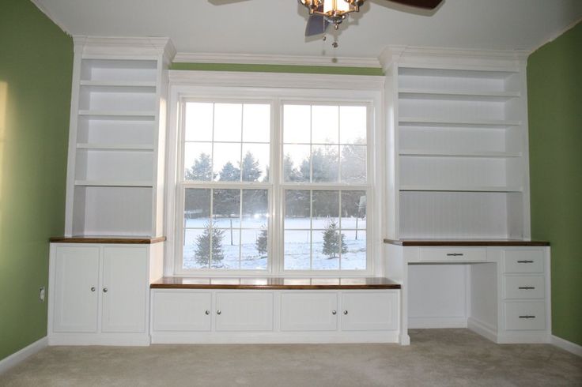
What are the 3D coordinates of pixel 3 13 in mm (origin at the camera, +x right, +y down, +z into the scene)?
(-1888, -1181, 2734)

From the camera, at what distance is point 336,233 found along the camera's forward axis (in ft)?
13.4

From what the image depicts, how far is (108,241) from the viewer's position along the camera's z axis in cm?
344

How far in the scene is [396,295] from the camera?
3586 mm

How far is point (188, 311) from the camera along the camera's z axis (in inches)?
138

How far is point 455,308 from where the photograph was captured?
4082 mm

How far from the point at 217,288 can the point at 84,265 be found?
111 cm

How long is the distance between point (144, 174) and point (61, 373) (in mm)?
1799

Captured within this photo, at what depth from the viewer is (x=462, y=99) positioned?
4145mm

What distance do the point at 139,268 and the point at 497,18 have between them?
11.6ft

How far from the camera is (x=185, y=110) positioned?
4082 mm

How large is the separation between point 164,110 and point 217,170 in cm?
74

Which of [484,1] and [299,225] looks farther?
[299,225]

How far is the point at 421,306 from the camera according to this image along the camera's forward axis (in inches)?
159

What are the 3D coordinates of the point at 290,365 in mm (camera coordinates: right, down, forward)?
(-3, 1237, 2994)

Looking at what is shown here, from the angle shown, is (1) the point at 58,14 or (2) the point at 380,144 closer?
(1) the point at 58,14

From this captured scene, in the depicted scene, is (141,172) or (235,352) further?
(141,172)

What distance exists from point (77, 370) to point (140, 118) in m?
2.18

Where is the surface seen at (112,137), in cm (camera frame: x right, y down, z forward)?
(-170, -53, 398)

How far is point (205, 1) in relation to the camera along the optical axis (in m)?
3.10

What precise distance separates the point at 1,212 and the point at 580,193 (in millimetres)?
4226
